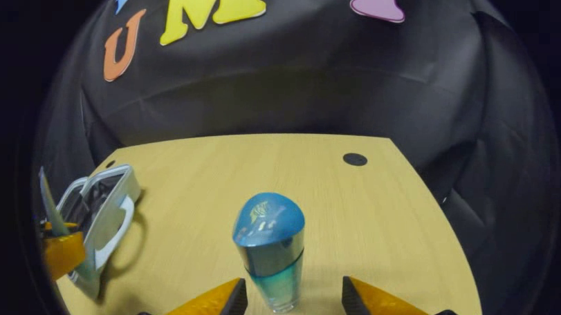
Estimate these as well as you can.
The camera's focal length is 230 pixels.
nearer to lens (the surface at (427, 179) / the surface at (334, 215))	The surface at (334, 215).
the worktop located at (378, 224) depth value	28.9 centimetres.
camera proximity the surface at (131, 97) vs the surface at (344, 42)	The surface at (344, 42).
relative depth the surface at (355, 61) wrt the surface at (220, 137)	-13.1 centimetres.
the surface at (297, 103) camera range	59.3 centimetres.
